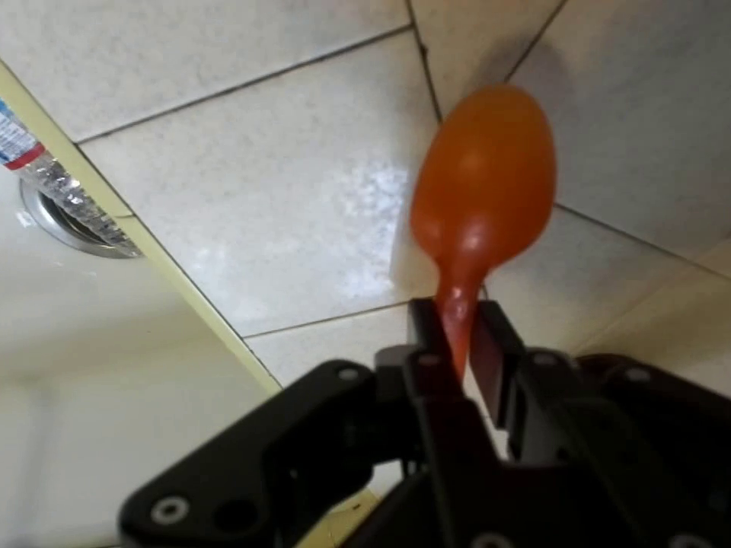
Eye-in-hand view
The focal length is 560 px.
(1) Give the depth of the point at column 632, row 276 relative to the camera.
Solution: Roughly 221 millimetres
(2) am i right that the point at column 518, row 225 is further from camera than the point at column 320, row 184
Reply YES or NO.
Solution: NO
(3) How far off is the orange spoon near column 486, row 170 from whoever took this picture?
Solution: Roughly 144 millimetres
